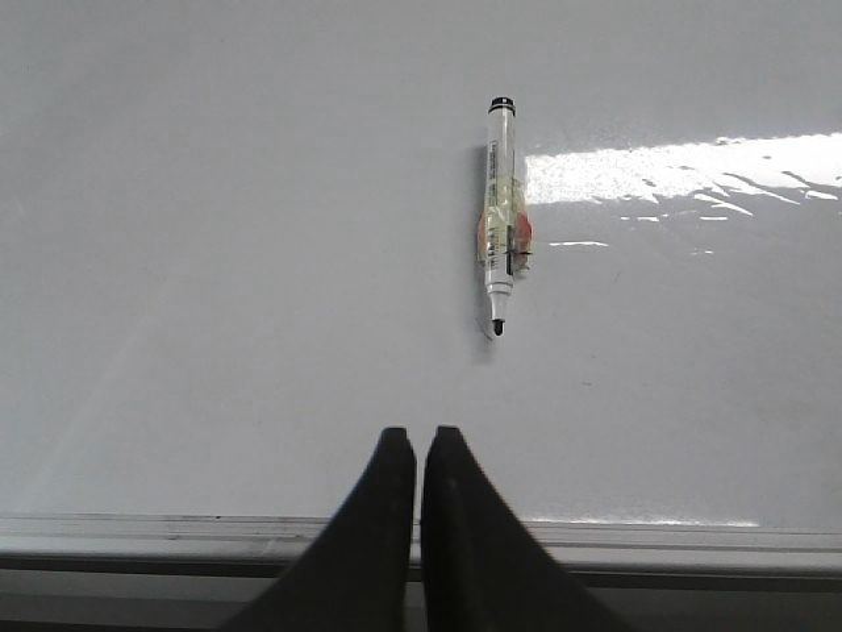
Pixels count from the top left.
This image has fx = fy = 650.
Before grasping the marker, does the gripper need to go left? No.
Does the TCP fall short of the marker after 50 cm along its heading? No.
